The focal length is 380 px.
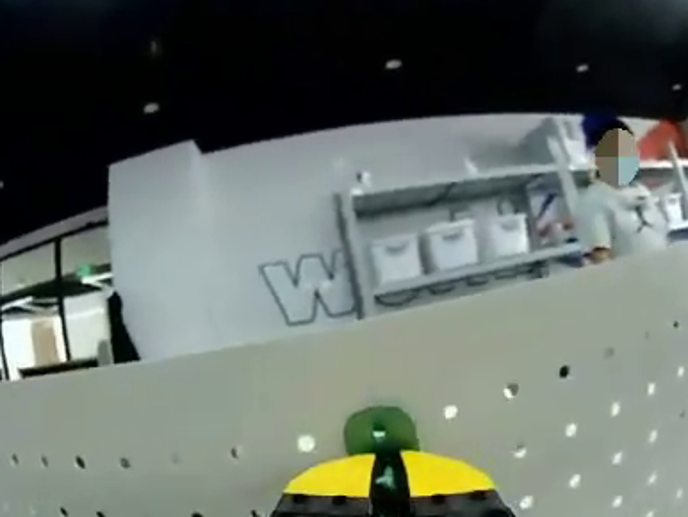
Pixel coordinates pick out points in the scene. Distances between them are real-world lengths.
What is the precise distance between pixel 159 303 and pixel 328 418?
8.486ft

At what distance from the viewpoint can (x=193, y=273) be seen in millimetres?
2446

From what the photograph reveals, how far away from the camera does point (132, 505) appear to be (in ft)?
0.37

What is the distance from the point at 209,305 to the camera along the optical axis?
242.2cm

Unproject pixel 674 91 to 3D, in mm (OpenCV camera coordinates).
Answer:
(3367, -1826, 2515)

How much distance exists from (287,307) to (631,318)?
8.374 ft

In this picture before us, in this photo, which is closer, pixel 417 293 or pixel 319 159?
pixel 417 293

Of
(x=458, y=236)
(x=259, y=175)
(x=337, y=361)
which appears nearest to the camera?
(x=337, y=361)

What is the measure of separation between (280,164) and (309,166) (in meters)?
0.22

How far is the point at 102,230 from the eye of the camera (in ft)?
10.18

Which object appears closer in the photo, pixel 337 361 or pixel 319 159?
pixel 337 361

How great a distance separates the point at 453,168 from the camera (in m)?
2.82

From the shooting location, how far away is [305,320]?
2.60 m

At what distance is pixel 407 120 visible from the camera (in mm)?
2883

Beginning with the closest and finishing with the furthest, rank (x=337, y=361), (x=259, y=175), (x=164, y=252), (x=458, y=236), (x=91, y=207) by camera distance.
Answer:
(x=337, y=361), (x=458, y=236), (x=164, y=252), (x=259, y=175), (x=91, y=207)

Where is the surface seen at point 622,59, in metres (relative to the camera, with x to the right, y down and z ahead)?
(2.259, -1.716, 2.191)

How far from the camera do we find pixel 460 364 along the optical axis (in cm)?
12.5

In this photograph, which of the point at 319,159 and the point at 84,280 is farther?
the point at 84,280

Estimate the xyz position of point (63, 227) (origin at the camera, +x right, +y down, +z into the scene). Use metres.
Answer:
(-2.815, -0.342, 3.010)

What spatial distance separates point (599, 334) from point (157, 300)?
104.14 inches

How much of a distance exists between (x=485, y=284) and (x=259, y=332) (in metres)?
1.68

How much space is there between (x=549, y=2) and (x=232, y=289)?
2913mm

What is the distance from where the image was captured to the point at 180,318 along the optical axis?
2368 millimetres
